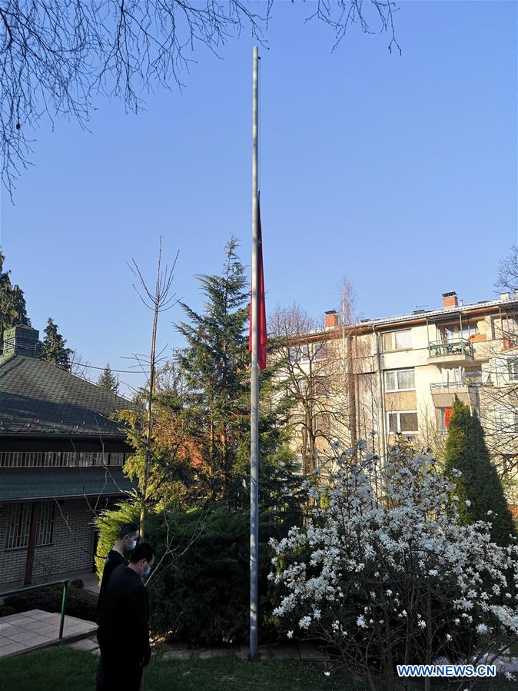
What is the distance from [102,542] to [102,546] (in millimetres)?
135

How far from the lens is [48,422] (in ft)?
56.0

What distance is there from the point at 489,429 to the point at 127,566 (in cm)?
1645

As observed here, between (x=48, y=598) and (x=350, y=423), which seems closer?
(x=48, y=598)

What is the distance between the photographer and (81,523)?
58.0ft

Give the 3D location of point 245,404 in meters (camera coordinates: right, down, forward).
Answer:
(-0.44, 1.92, 15.02)

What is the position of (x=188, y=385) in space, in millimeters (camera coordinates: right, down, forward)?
(-2335, 1327, 15352)

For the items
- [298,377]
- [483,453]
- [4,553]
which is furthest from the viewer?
[298,377]

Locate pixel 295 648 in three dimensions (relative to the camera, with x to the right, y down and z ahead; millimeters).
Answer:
(627, 5200, 7938)

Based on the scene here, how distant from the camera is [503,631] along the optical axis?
16.9 ft

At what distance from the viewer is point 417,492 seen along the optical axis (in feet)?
21.1

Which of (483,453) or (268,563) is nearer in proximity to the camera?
(268,563)

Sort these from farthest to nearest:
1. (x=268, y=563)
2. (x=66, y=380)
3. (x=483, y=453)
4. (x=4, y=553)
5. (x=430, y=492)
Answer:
(x=66, y=380) > (x=4, y=553) > (x=483, y=453) > (x=268, y=563) > (x=430, y=492)

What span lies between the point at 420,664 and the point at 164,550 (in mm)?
4360

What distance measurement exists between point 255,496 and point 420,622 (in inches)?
129

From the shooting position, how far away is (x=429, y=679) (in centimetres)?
510

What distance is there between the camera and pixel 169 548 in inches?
304

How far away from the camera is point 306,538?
6.09 meters

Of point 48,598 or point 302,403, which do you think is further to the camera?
point 302,403

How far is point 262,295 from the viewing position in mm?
8711

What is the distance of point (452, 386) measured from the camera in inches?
1057

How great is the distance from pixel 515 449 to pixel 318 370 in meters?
10.9

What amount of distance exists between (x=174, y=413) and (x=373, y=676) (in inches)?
368
